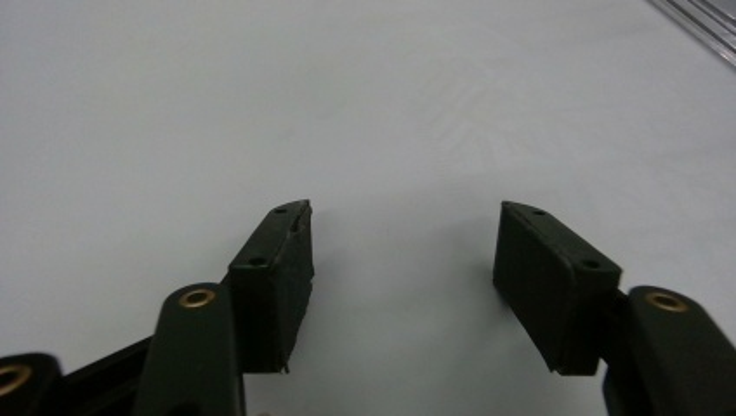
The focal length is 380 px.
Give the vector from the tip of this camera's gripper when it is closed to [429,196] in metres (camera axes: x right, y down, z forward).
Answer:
(0.011, -0.006, 0.015)

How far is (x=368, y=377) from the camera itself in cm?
9.9

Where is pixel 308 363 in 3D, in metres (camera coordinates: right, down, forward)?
(-0.016, 0.042, 0.101)

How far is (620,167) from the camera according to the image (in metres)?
0.131

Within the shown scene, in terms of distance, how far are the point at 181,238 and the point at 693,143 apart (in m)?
0.182

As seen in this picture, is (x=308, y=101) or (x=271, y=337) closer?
(x=271, y=337)

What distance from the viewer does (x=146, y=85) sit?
16.0cm

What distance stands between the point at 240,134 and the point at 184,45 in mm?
66

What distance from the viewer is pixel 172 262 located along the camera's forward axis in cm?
11.7

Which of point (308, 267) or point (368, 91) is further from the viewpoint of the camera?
point (368, 91)

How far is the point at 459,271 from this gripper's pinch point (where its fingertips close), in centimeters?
2.4

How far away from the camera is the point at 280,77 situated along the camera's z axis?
0.160 metres

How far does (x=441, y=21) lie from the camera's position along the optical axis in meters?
0.177

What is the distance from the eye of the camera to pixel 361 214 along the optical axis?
0.124 meters

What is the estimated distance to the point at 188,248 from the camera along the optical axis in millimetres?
120

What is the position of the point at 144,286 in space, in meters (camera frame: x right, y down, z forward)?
(-0.068, 0.024, 0.114)

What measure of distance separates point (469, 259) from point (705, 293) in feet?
0.220

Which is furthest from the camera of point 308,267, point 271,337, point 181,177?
point 181,177

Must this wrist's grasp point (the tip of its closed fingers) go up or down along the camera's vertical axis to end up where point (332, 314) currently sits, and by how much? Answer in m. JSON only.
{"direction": "down", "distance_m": 0.028}

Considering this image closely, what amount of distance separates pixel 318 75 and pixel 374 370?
118 mm

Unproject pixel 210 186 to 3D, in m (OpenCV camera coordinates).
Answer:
(-0.055, -0.008, 0.132)

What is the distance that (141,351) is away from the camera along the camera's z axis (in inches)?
2.42

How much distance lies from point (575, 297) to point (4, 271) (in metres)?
0.159

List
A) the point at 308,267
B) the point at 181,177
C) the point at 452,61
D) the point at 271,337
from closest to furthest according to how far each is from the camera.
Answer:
the point at 271,337 → the point at 308,267 → the point at 181,177 → the point at 452,61

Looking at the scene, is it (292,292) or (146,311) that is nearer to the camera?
(292,292)

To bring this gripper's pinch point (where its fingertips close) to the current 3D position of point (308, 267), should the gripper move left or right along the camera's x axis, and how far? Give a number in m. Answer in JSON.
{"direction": "left", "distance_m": 0.025}

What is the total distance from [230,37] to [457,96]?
0.109m
